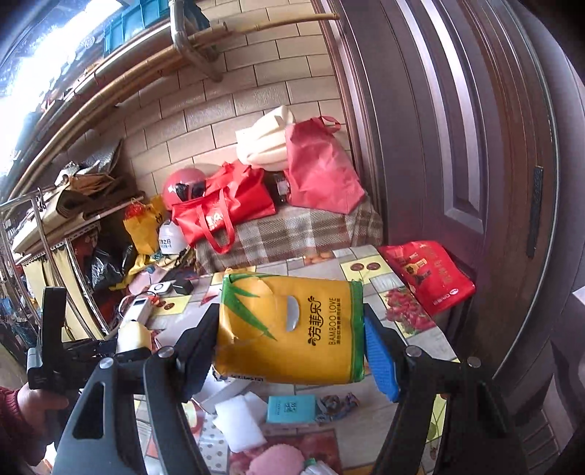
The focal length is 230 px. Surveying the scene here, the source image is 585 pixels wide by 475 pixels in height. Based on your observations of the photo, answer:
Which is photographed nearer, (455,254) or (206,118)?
(455,254)

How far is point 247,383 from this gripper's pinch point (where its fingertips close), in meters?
0.292

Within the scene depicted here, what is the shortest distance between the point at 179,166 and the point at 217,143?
24.1 cm

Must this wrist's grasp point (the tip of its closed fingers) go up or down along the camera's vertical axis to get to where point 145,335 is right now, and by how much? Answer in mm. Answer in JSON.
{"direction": "down", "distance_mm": 73}

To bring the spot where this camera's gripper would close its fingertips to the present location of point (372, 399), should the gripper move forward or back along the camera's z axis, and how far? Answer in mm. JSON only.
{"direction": "forward", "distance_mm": 137}

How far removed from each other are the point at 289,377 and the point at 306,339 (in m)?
0.018

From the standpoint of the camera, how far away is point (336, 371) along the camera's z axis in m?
0.083

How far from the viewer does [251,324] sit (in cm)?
9.1

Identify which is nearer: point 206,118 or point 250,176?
point 250,176

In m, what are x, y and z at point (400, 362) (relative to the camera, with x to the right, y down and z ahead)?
(0.039, 0.040, 0.065)

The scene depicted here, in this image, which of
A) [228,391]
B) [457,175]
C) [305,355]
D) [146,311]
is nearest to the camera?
[305,355]

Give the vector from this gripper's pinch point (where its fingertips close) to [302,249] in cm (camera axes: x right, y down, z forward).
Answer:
(4.6, -3.1, 69.4)

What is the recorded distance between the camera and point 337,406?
24.4 centimetres

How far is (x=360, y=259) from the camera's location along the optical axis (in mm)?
632

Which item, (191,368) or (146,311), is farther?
(146,311)

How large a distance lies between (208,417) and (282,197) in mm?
828

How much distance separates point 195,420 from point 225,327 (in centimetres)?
33.9

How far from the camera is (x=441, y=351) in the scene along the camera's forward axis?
0.290 meters

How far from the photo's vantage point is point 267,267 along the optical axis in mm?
722

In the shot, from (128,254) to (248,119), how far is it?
88.3 cm

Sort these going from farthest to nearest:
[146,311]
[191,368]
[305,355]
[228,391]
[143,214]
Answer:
[143,214] → [146,311] → [228,391] → [305,355] → [191,368]

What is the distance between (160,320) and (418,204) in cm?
94.1

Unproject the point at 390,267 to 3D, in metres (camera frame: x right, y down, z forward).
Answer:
(0.268, 0.053, 0.561)

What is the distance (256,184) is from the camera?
2.612ft

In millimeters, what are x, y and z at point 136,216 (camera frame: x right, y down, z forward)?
(-695, -143, 846)

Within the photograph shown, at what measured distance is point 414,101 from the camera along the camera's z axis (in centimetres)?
58.0

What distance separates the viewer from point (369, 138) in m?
0.724
